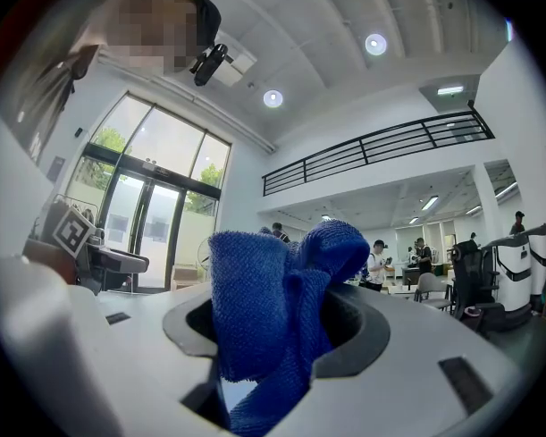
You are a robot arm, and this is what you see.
Input: i need the depth for the spot at pixel (322, 170)
Measure in feet. A rough figure will do. Format: JSON
Output: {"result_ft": 10}
Input: Distance of the spot at pixel (258, 175) relative to the spot at pixel (330, 126)? Measure in feet. A rough figure will do. Format: JSON
Output: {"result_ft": 9}
Input: Along the viewing direction, how far away is the spot at pixel (258, 175)? Measure in feet. A rough figure will do. Format: JSON
Output: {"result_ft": 15}
Input: Along the viewing direction, how far away is the spot at pixel (245, 182)? Measure in feet. A rough figure will do. Format: JSON
Output: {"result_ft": 13}
Input: At what distance from the camera does the spot at pixel (330, 126) appear? Measure in feet. A rough figure will do. Format: JSON
Output: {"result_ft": 10}
Input: Distance from the spot at pixel (264, 104) to the spot at pixel (322, 170)? Measure in feet. A rough figure will do. Format: JSON
Output: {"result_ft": 10}
